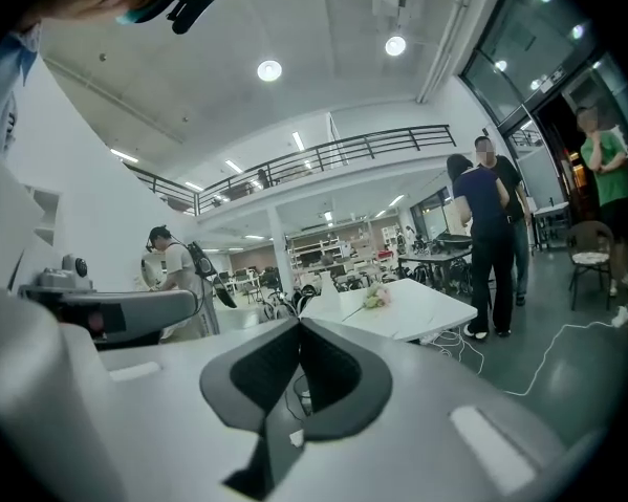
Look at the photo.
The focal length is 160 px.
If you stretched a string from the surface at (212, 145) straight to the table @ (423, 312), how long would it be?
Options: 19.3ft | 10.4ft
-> 19.3ft
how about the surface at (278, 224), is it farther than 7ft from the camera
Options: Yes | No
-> Yes
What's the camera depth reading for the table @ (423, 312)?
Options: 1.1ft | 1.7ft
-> 1.7ft
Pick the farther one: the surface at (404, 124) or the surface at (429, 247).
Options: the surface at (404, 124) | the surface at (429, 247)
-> the surface at (404, 124)
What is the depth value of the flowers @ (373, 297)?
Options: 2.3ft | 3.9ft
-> 2.3ft
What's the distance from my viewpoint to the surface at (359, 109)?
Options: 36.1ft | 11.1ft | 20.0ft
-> 11.1ft
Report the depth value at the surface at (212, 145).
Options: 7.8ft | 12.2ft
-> 12.2ft
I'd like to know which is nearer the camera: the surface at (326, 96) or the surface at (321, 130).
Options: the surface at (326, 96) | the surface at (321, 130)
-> the surface at (326, 96)
